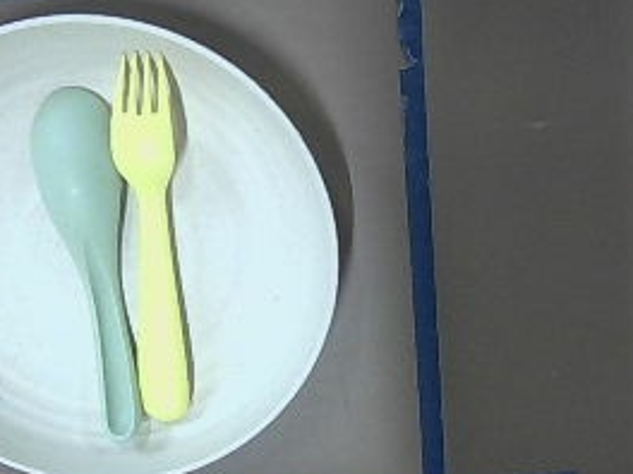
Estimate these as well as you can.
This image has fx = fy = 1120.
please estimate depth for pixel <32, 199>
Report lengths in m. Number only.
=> 0.469
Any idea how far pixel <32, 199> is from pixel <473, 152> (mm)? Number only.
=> 184
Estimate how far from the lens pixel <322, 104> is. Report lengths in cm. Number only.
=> 45.8
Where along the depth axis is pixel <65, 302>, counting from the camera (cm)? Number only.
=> 48.3
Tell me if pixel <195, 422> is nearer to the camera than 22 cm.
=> No
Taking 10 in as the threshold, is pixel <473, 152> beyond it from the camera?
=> Yes
